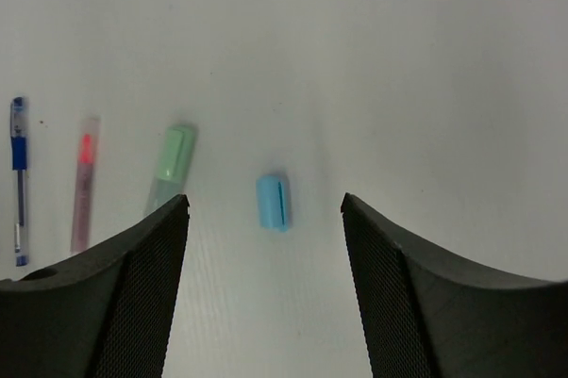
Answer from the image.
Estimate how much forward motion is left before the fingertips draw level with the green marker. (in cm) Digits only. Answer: 10.5
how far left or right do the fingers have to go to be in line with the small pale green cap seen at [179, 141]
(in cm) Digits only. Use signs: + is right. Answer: -6.9
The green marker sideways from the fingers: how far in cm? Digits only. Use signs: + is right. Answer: -7.4
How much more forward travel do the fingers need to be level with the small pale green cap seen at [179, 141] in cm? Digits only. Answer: 11.9
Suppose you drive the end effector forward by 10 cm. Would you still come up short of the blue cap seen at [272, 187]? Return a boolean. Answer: False
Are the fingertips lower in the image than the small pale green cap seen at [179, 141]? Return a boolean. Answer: True
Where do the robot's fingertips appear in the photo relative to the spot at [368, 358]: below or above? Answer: Above
